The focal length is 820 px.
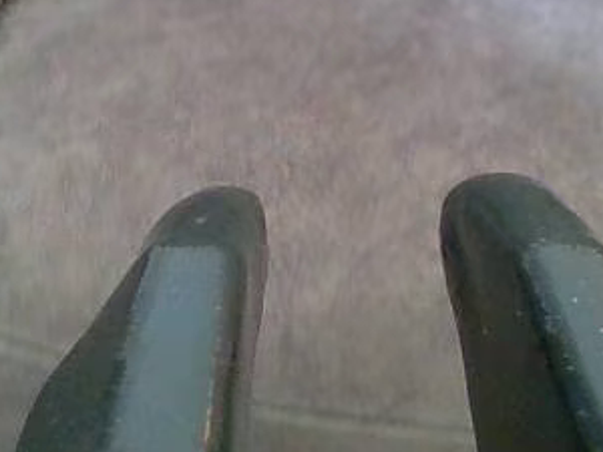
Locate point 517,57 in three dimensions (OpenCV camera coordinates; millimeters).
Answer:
(96, -76, 358)

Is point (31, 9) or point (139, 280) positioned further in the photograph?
point (31, 9)

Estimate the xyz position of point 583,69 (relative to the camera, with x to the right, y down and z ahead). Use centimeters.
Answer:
(12.5, -7.0, 35.7)

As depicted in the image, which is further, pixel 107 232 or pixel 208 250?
pixel 107 232

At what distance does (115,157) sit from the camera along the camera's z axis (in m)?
0.304

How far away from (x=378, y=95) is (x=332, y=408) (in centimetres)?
12.6

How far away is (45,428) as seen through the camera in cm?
6.2

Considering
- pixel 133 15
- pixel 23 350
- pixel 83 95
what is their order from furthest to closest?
pixel 133 15
pixel 83 95
pixel 23 350

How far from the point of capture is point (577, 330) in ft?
0.217

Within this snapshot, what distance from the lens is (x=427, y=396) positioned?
291 millimetres

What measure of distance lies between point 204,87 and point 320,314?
0.353 feet

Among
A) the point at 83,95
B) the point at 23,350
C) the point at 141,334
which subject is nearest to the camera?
the point at 141,334

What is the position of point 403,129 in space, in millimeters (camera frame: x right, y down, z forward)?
(40, -39, 322)

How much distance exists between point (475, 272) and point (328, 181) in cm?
21.9

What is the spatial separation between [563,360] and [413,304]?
228mm

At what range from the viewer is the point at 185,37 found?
0.351 meters

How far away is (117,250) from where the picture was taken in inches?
11.26

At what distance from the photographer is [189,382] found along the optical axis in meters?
0.062

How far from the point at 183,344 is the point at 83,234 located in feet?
0.763

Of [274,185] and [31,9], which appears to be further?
[31,9]

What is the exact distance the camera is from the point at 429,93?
1.100 feet

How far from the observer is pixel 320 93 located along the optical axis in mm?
330

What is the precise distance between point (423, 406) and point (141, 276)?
232 millimetres
